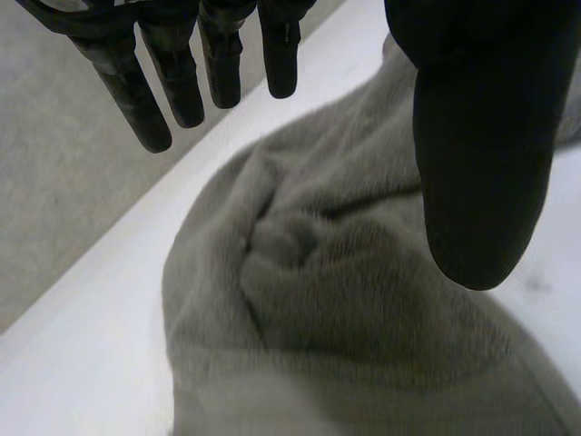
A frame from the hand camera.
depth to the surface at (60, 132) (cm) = 61
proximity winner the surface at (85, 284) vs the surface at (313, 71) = surface at (85, 284)
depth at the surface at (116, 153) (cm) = 66
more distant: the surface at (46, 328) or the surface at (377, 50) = surface at (377, 50)
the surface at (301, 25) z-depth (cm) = 82
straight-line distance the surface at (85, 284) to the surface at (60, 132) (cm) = 27
